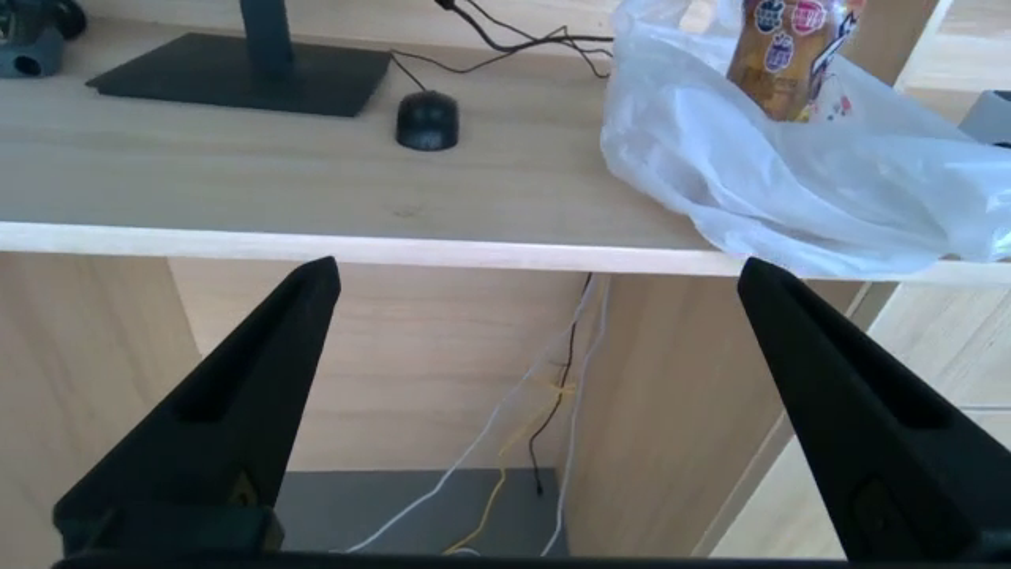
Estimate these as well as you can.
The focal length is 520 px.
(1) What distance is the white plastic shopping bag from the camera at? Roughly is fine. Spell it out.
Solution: two hundred seventy-three millimetres
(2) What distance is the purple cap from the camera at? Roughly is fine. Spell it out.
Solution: three hundred seven millimetres
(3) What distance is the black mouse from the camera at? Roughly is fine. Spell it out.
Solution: four hundred eleven millimetres
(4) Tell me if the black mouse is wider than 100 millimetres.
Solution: nope
